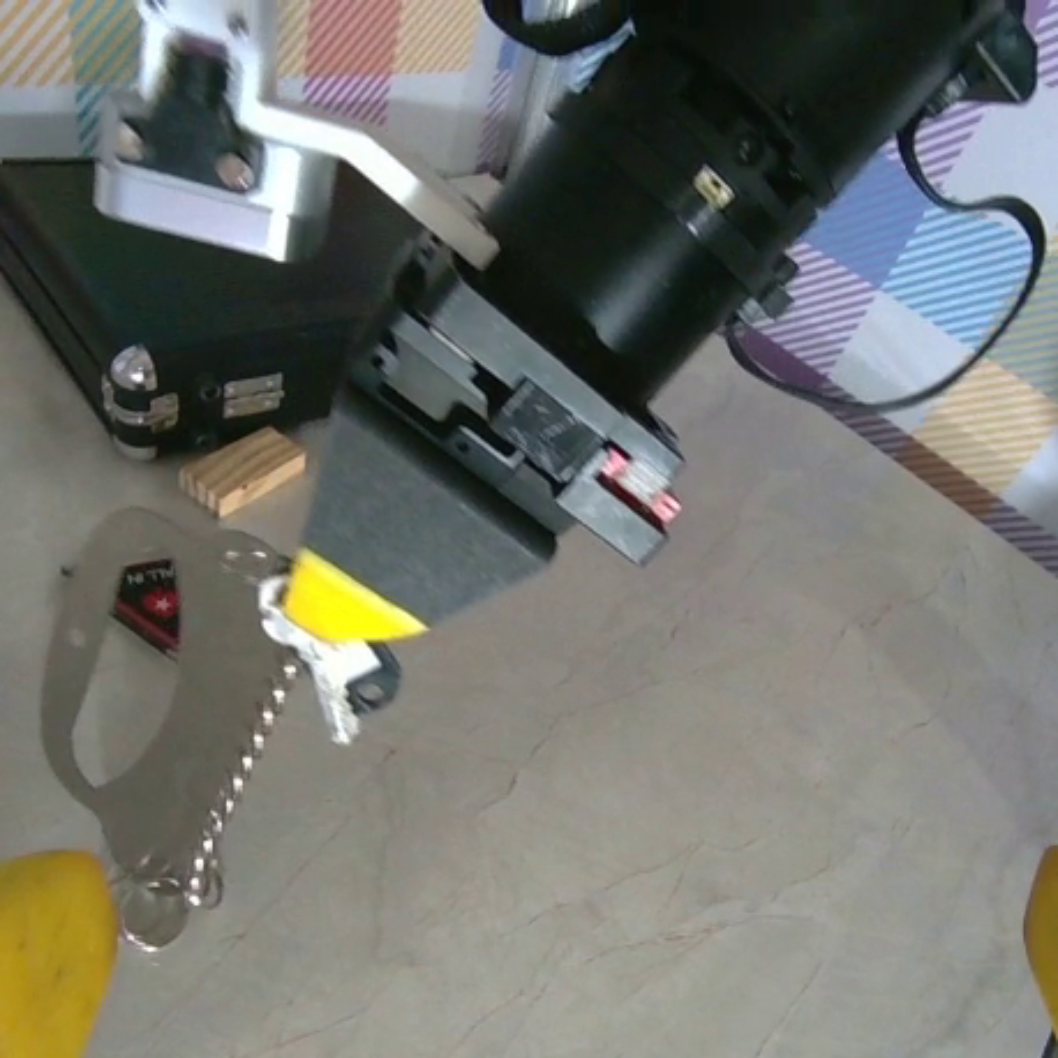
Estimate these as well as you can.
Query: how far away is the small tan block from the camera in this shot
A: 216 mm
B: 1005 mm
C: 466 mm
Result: C
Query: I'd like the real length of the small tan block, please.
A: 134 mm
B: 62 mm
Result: B
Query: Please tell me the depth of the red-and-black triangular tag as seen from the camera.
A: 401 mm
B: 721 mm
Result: A
